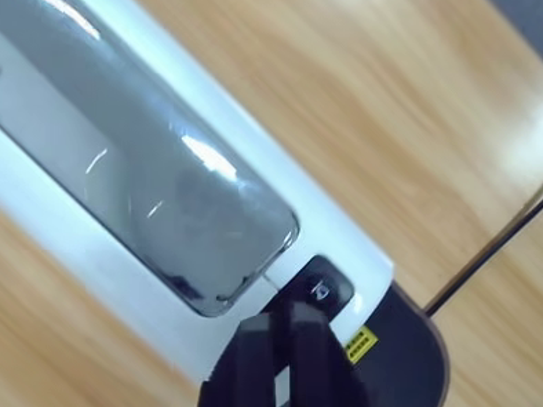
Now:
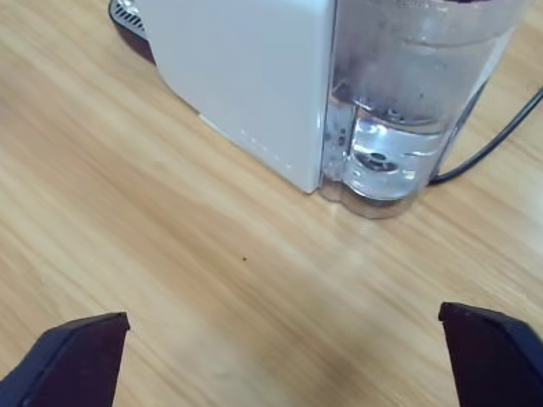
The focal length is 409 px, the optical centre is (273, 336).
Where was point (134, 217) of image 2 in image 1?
[64, 395]
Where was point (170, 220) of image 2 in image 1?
[99, 400]
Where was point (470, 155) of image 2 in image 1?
hidden
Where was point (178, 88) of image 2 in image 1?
hidden
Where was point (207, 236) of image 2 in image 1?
out of view
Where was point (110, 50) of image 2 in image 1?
hidden
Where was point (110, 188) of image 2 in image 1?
[38, 362]
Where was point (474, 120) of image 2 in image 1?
hidden
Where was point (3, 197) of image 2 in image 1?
out of view
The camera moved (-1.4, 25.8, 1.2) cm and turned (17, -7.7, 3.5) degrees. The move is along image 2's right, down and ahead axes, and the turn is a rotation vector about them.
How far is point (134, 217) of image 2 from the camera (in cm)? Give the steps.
Same point in image 1: (64, 395)
Lens distortion: small
Corrected for the turn = (64, 395) rotated by (-17, 7.7, -3.5) degrees = (121, 533)
Shift in y = 533 - 217 = 316 px
Pixels from centre = 533 - 336 = 197 px
Depth = (focal length × move down - pixels from centre × move ahead) / shift = (409 × 25.8 - 197 × 1.2) / 316 = (10552.2 - 236.4) / 316 = 10315.8 / 316 = 32.6 cm
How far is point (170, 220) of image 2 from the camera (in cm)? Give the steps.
Same point in image 1: (99, 400)
Lens distortion: small
Corrected for the turn = (99, 400) rotated by (-17, 7.7, -3.5) degrees = (156, 538)
Shift in y = 538 - 220 = 318 px
Pixels from centre = 538 - 336 = 202 px
Depth = (focal length × move down - pixels from centre × move ahead) / shift = (409 × 25.8 - 202 × 1.2) / 318 = (10552.2 - 242.4) / 318 = 10309.8 / 318 = 32.4 cm
